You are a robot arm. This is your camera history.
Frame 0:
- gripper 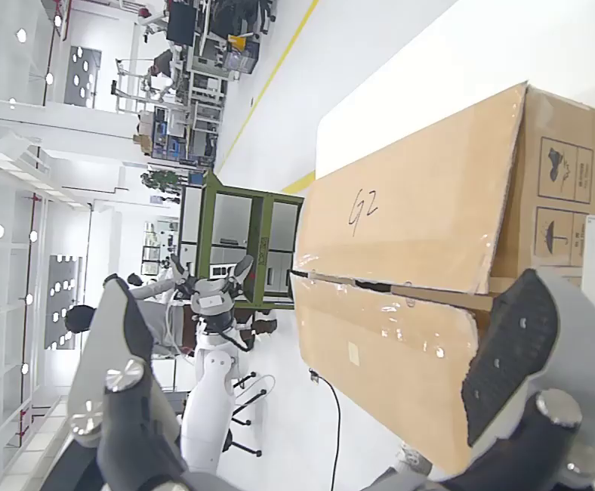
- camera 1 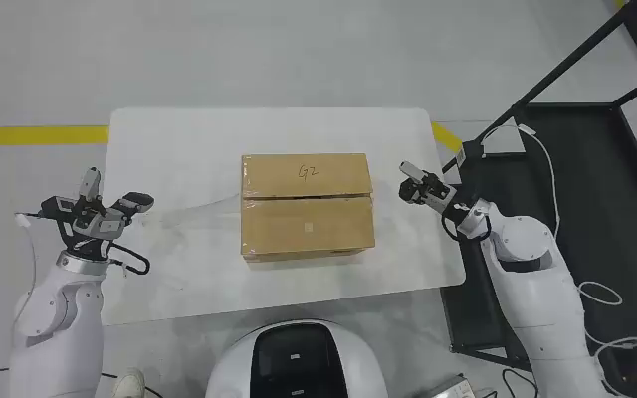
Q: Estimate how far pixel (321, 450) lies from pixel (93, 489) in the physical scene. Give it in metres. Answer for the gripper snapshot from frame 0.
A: 2.26 m or so.
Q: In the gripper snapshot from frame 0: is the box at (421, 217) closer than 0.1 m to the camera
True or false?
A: false
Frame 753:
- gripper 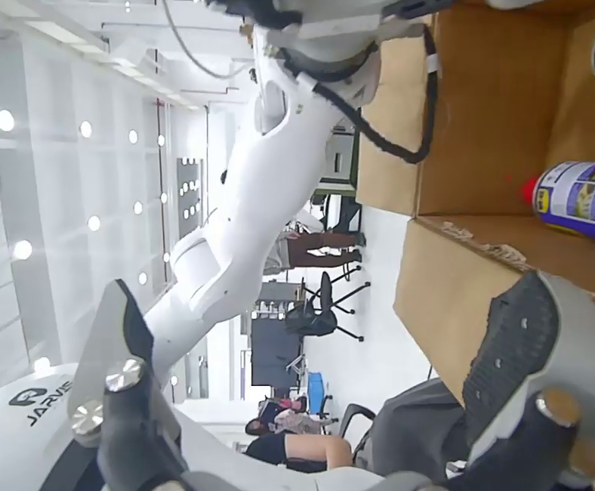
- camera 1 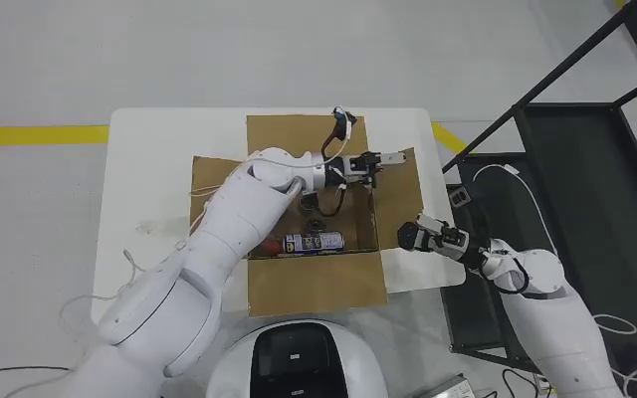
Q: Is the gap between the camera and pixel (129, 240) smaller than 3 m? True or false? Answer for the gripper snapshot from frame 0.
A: false
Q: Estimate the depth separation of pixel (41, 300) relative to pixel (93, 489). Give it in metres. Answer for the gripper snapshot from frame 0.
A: Something like 5.86 m.
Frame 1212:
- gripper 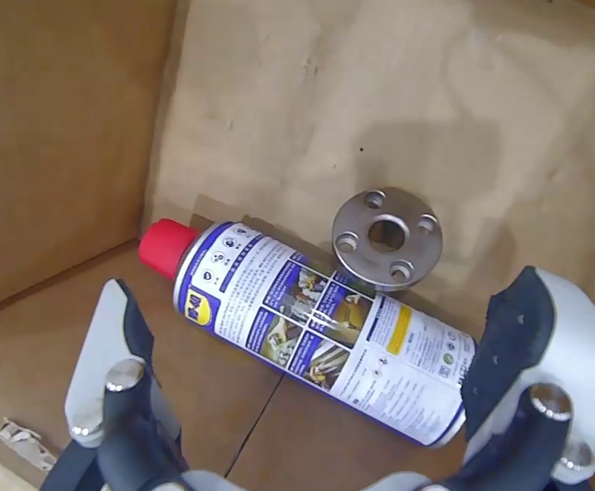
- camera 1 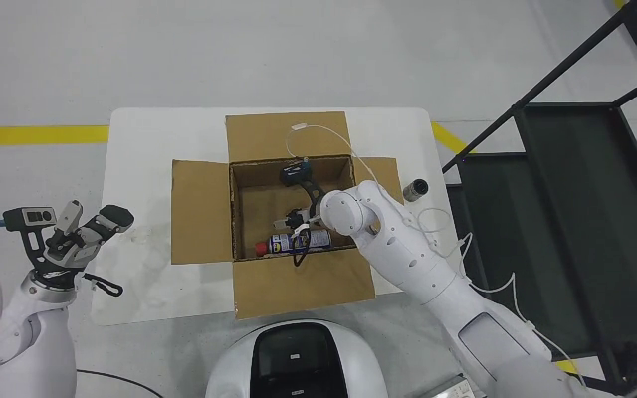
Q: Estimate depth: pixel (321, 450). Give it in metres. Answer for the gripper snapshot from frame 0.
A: Approximately 2.01 m.
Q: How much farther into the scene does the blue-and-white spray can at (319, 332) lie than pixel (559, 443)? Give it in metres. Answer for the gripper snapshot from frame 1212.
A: By about 0.11 m.
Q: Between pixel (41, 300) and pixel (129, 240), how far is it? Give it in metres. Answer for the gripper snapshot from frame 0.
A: 1.68 m
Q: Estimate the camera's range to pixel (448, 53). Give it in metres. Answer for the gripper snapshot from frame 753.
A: Its depth is about 0.38 m.
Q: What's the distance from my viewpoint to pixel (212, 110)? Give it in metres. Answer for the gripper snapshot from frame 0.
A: Maybe 5.85 m.
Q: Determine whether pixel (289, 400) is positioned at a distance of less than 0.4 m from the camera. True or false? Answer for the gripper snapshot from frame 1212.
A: true
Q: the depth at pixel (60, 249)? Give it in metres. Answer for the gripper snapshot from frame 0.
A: Roughly 6.24 m from the viewpoint.
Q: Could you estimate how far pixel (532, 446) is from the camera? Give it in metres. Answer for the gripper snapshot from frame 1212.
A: Around 0.06 m.
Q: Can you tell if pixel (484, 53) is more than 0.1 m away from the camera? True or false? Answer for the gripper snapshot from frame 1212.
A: true
